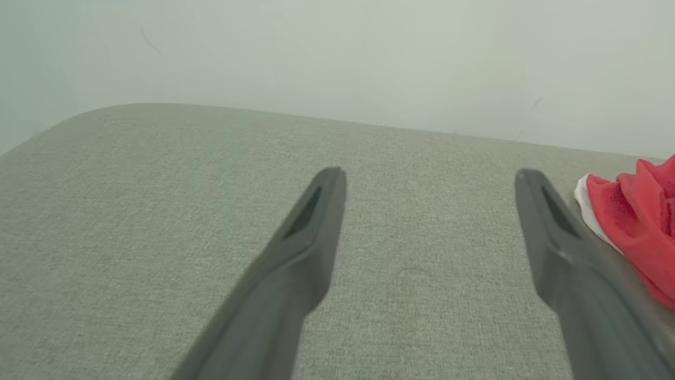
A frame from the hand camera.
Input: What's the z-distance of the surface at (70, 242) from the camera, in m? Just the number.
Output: 0.303
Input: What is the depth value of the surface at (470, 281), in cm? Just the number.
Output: 26.6
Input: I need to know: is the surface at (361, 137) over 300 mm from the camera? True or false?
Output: True
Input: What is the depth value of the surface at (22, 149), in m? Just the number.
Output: 0.411
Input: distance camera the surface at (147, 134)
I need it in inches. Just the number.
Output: 17.4
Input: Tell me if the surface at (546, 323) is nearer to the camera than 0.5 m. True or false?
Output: True
